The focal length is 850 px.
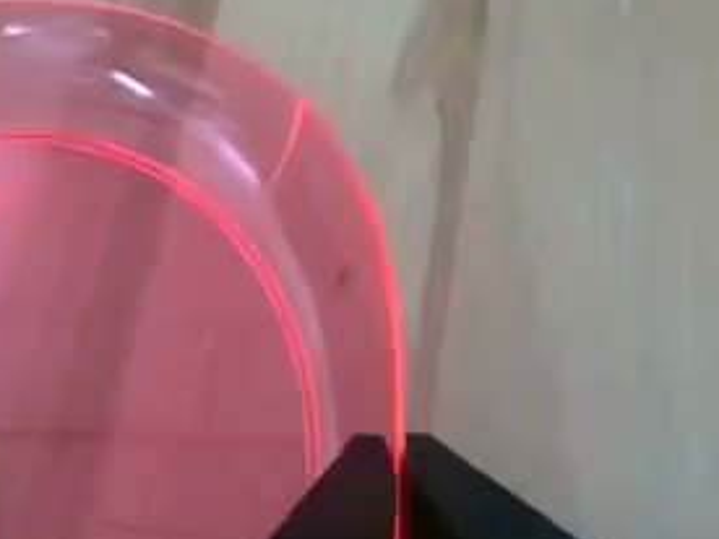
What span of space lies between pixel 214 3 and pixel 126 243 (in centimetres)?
5.0

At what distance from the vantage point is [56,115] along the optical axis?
6.07 inches

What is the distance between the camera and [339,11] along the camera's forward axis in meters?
0.155

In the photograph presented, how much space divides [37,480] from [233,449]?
0.105ft

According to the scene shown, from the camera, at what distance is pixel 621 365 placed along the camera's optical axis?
0.409ft

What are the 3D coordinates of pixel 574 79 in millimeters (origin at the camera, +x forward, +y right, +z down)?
(144, 35, -31)

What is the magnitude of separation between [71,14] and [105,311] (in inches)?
2.29

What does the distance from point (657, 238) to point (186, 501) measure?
0.082m

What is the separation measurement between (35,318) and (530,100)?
0.296 ft

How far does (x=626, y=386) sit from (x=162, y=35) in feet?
0.332

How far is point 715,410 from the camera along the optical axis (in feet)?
0.396

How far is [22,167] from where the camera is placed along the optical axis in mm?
151

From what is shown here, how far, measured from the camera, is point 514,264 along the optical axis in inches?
5.22

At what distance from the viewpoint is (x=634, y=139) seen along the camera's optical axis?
13.9cm

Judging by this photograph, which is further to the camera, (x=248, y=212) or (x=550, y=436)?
(x=248, y=212)

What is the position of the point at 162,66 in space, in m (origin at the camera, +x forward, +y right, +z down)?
(0.155, -0.036, -0.037)

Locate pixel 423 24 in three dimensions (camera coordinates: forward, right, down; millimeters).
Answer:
(152, 11, -43)

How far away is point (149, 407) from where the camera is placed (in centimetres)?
13.1

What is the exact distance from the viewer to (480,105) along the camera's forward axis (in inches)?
5.68

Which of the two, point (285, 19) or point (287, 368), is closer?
point (287, 368)

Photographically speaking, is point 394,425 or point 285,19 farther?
point 285,19
